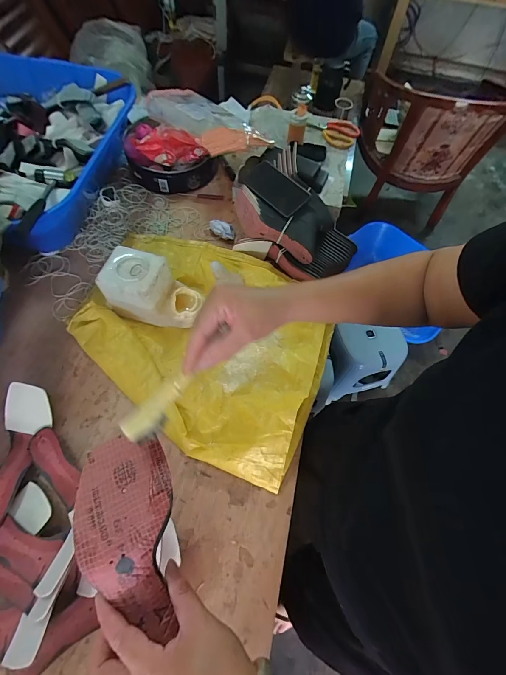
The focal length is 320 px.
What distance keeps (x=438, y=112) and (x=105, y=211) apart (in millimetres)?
1280

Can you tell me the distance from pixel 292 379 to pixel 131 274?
393mm

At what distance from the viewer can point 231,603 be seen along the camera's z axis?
1.673 ft

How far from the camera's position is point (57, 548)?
490mm

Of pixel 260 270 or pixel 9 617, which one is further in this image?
pixel 260 270

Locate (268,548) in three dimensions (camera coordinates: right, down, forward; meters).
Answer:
(0.027, 0.361, 0.543)

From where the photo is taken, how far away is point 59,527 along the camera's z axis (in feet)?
1.749

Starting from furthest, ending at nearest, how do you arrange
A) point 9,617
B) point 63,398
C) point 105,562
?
point 63,398
point 9,617
point 105,562

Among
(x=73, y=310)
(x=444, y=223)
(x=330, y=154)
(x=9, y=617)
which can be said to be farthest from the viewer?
(x=444, y=223)

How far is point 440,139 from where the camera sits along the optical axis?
1306mm

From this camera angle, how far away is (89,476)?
30.7 centimetres

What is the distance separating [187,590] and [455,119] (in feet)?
5.374

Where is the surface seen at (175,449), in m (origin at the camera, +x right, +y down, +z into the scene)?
(-0.149, 0.215, 0.608)

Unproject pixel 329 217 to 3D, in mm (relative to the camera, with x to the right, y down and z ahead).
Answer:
(198, -309, 821)

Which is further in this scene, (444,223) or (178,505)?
(444,223)

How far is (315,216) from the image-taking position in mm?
747

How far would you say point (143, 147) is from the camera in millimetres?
861

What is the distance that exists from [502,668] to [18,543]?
1.997 ft

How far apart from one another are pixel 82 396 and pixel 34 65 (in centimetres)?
99.4

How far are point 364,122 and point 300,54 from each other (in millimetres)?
621

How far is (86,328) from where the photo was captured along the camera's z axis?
2.202ft

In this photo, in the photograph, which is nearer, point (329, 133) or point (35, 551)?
point (35, 551)

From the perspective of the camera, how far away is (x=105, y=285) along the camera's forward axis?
64.1 centimetres
